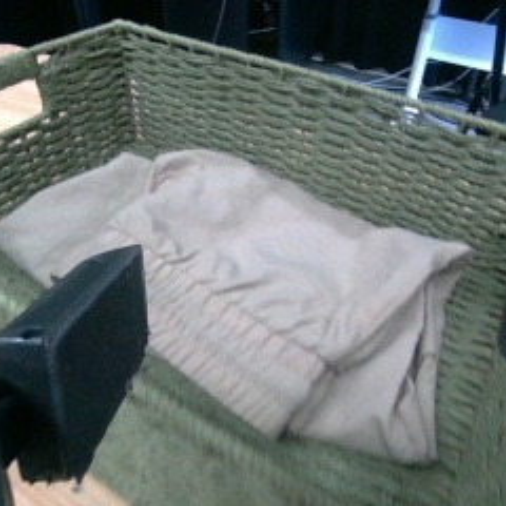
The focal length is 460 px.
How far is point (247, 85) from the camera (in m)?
0.357
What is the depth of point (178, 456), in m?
0.148
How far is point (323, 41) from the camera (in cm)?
214.9
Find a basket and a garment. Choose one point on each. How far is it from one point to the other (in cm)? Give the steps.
Basket: pixel (285, 108), depth ~ 35.2 cm
Garment: pixel (275, 277), depth ~ 29.3 cm
Difference in the image plane ~ 12.6 cm
Depth difference = 35.2 - 29.3 = 5.9 cm
Straight-line distance = sqrt(difference in the image plane**2 + depth difference**2) = sqrt(12.6**2 + 5.9**2) = 13.9 cm
